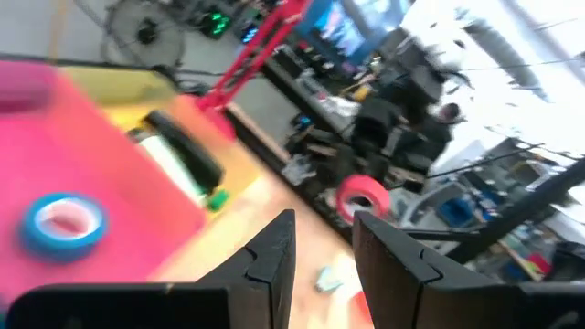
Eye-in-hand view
Which side of the blue tape roll at pixel [61, 245], left or right from the camera's view, can a gripper come in from sideways with no risk of bumping the red tape roll at pixel [360, 186]?
[A] right
[B] left
B
Someone behind the camera is looking at the blue tape roll at pixel [61, 245]. Which way should they turn their head to see the red tape roll at pixel [360, 186], left or right?
[A] left
[B] right
B
If a depth map placed the blue tape roll at pixel [61, 245] at the distance where the red tape roll at pixel [360, 186] really is, would the mapped distance for the blue tape roll at pixel [61, 245] be too low or too high?
[A] too high
[B] too low
A
